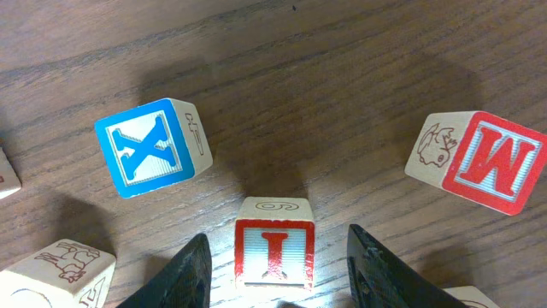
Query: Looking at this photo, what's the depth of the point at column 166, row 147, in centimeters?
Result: Roughly 9.9 cm from the viewpoint.
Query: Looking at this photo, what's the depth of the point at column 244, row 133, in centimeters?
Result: Roughly 12.9 cm from the viewpoint.
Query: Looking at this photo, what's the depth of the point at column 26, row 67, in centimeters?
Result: Roughly 13.0 cm from the viewpoint.
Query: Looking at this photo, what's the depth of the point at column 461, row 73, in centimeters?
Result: Roughly 12.4 cm from the viewpoint.
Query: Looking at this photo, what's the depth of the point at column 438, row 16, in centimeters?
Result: Roughly 12.2 cm from the viewpoint.
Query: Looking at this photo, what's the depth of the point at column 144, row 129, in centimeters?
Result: Roughly 9.8 cm from the viewpoint.
